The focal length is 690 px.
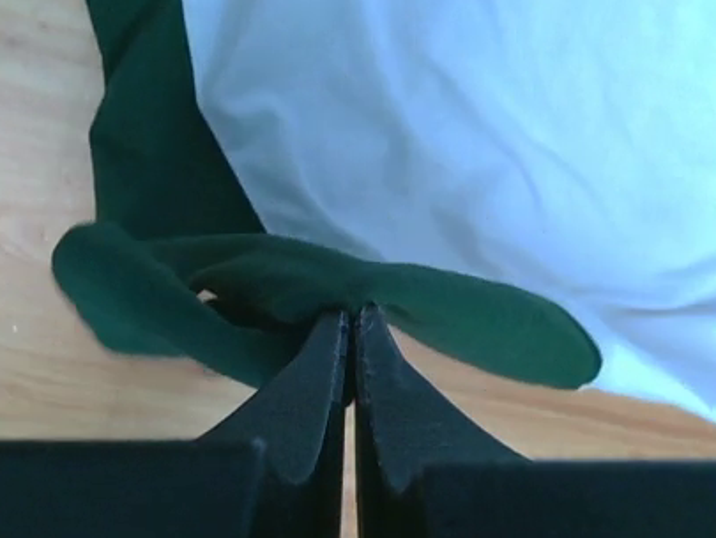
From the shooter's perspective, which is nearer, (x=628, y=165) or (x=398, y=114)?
(x=398, y=114)

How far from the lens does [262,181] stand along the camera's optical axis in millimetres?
333

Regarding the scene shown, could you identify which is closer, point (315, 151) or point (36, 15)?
point (36, 15)

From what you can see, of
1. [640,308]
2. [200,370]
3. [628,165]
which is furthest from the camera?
[640,308]

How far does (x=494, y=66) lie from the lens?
34.7 centimetres

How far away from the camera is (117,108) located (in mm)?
300

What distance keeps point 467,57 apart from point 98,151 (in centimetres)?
18.4

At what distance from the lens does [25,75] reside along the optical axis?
0.953ft

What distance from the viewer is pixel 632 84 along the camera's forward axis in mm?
372

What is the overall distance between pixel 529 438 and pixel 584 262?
0.118 metres

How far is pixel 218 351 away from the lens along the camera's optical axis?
15.9 centimetres

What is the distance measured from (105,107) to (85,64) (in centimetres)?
2.0

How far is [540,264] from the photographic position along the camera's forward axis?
1.301ft

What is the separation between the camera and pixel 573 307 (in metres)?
0.407

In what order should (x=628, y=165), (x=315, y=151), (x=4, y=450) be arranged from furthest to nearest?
1. (x=628, y=165)
2. (x=315, y=151)
3. (x=4, y=450)

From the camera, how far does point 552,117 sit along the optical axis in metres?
0.366

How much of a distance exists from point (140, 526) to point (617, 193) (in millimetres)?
400

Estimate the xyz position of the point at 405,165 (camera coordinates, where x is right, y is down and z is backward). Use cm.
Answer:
(2.4, -5.3, -35.2)

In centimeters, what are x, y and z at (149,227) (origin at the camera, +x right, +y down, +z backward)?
(-9.7, -2.0, -32.1)

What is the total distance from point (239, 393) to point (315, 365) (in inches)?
10.93

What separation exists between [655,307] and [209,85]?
300 mm

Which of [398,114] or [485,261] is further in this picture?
[485,261]

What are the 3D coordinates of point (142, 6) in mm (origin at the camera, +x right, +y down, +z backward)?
(-93, -114, -291)
